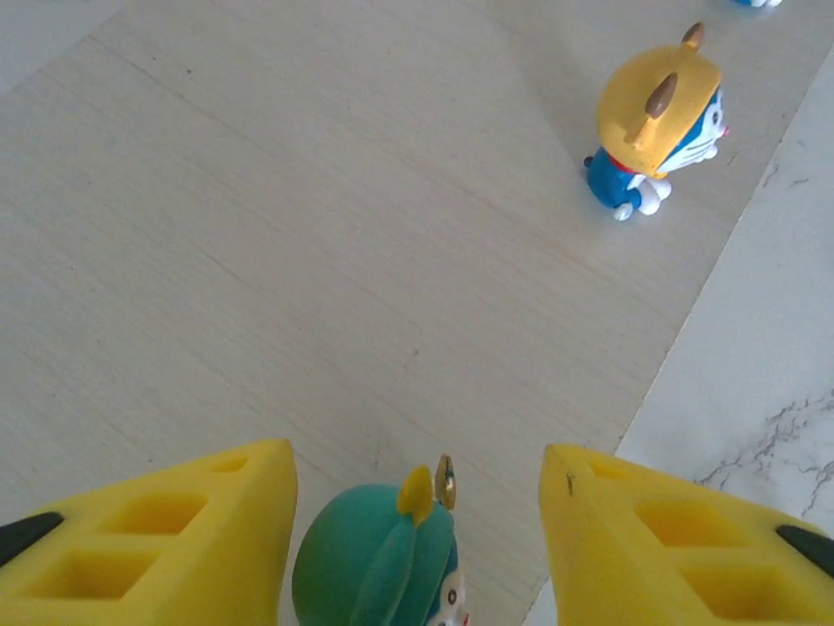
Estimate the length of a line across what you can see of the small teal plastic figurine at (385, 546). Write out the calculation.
Physical size ≈ 2.5 cm
Edges: (297, 556), (454, 540)
Size in pixels = sqrt((454 - 297)^2 + (556 - 540)^2) = 158 px
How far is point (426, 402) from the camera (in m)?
0.125
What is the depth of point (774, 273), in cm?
21.8
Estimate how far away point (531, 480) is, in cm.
11.9
